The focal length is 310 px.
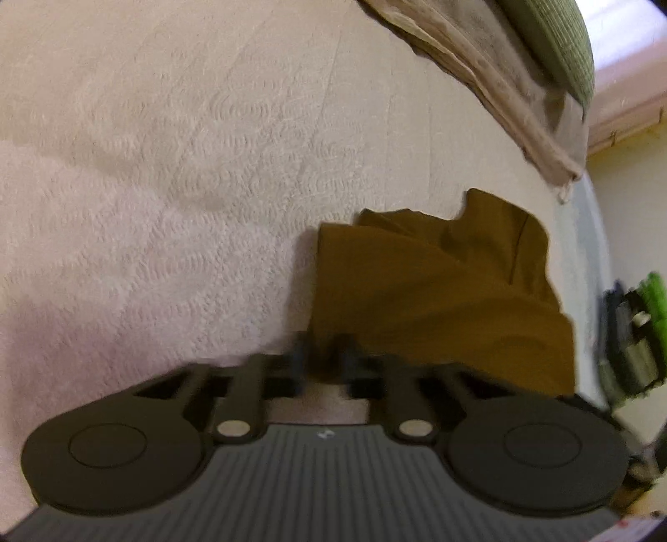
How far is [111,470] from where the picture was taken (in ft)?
0.135

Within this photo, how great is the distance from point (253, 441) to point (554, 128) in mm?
642

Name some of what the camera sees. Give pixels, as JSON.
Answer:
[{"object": "pale textured bedspread", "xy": [166, 187]}]

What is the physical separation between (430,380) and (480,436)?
1.14 inches

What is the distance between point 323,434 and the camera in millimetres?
63

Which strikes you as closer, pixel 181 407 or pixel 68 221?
pixel 181 407

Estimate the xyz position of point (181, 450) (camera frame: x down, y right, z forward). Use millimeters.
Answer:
(36, -32, 51)

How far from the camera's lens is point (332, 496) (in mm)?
45

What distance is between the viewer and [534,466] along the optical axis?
45 millimetres

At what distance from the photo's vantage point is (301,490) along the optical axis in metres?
0.046

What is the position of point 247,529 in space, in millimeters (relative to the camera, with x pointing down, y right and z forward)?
(43, -14, 37)

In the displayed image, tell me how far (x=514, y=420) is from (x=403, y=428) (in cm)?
2.8

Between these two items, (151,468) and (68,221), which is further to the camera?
(68,221)

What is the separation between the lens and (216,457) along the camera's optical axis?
5.2cm

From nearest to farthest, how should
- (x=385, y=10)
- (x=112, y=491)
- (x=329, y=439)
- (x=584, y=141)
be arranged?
(x=112, y=491)
(x=329, y=439)
(x=385, y=10)
(x=584, y=141)

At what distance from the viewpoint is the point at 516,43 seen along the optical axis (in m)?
0.324

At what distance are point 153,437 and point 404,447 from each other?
0.055 metres

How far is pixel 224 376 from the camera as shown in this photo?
8.4 cm
